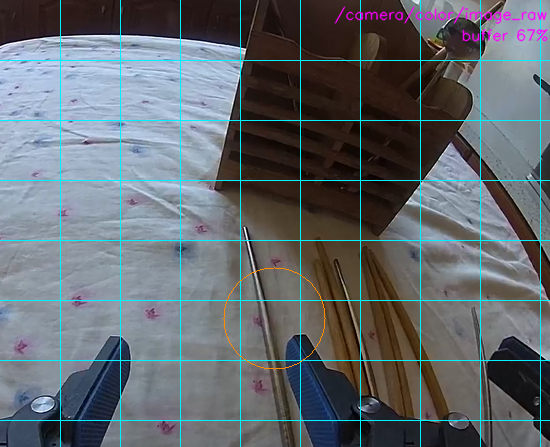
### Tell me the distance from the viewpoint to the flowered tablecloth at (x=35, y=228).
That's 6.1 in.

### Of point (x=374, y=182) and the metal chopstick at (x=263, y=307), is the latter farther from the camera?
No.

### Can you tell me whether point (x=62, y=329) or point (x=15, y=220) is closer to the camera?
Point (x=62, y=329).

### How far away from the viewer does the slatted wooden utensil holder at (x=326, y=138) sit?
It's about 8.1 in away.

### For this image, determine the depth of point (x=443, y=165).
About 17.7 in from the camera.

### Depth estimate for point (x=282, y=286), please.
Depth: 7.7 in.

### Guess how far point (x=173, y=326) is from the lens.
6.0 in.

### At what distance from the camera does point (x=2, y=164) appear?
Roughly 7.0 in.

